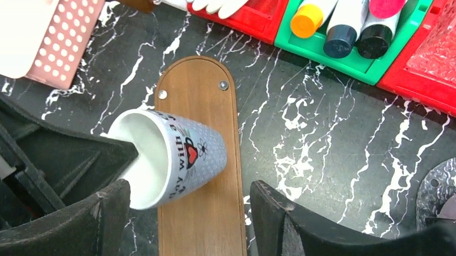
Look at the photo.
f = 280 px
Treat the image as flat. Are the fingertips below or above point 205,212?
above
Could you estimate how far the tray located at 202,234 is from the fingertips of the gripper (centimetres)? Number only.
18.0
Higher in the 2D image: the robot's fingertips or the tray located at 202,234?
the robot's fingertips
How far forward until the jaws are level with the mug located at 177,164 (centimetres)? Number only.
2.4
